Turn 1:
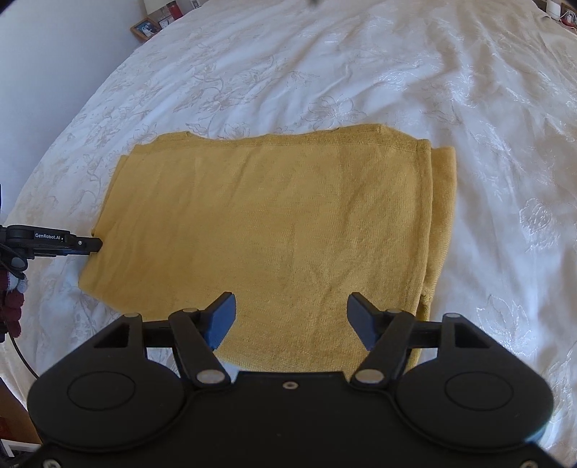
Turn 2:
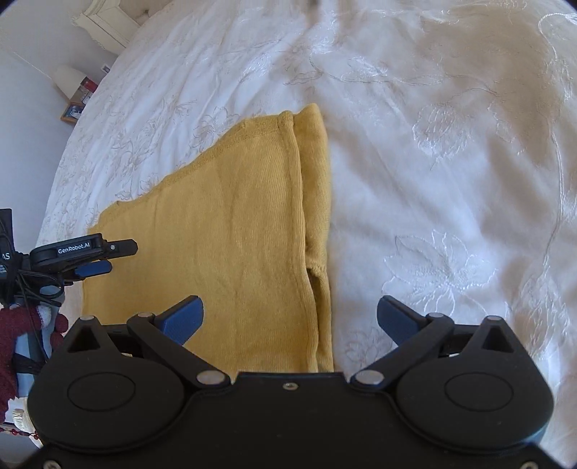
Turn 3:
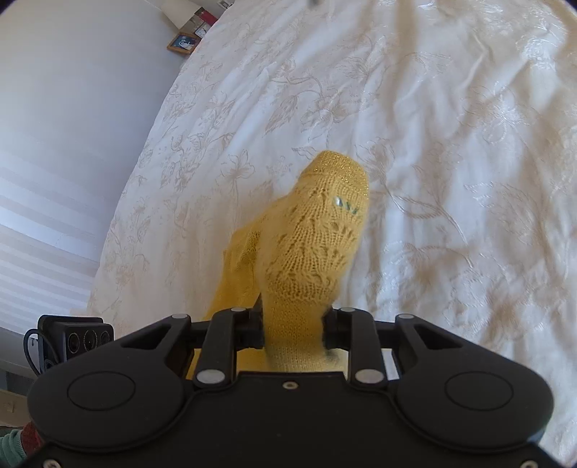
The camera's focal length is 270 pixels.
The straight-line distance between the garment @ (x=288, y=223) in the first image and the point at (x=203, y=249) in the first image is 8.8 cm.
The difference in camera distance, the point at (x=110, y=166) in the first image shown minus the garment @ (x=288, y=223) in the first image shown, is 15.2 cm.
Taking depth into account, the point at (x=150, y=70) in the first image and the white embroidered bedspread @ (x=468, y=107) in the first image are 76.9 cm apart.
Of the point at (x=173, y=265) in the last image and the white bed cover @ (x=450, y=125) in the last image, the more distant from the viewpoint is the point at (x=173, y=265) in the last image.
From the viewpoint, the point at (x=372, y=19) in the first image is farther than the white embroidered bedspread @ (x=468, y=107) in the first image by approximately 18.1 cm.
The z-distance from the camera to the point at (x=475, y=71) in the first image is 28.4 cm.
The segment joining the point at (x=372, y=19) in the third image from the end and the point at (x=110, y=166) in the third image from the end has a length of 62.3 cm.
